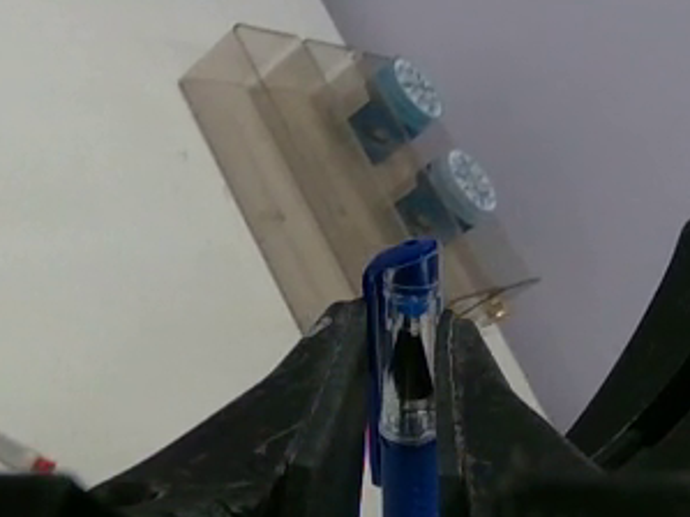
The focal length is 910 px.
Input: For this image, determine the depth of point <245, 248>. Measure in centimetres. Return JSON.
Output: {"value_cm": 58.5}
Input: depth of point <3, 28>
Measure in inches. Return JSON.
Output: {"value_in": 20.7}
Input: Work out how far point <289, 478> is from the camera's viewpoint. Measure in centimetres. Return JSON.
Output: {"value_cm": 8.2}
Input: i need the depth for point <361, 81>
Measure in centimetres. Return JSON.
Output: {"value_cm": 73.0}
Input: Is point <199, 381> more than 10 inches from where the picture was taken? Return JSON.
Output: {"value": true}
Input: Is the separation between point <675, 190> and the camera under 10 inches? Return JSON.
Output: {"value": false}
